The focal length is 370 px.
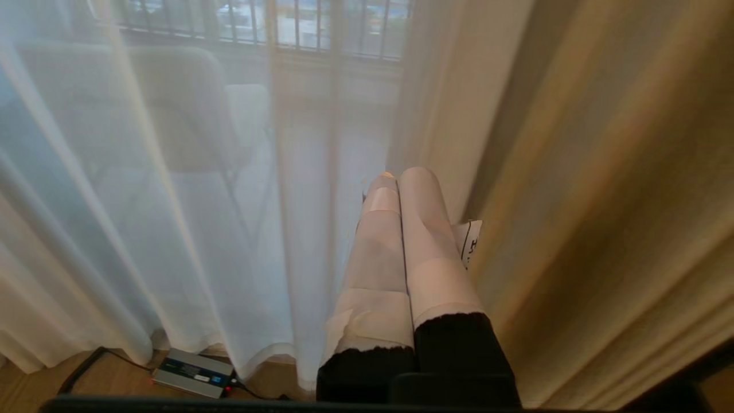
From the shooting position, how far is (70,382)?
0.999 m

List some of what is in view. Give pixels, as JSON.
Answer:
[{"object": "cable", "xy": [243, 386]}, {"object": "thick beige drape", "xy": [602, 201]}]

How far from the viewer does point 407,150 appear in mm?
510
